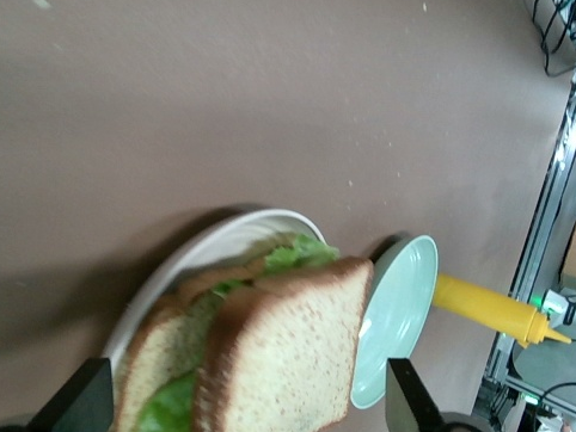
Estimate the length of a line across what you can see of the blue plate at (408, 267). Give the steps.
Real size ≈ 19.7 cm
Edges: (376, 402), (413, 240)
Size in the image = √((413 − 376)² + (402 − 240)²) = 166 px
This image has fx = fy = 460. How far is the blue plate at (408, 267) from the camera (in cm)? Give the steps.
Depth = focal length × real size / size in the image = 460 × 19.7 / 166 = 54.6 cm
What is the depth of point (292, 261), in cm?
29.2
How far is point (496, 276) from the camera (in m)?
1.099
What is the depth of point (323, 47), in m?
0.313
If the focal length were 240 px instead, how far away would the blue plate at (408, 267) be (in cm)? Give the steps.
Depth = focal length × real size / size in the image = 240 × 19.7 / 166 = 28.5 cm
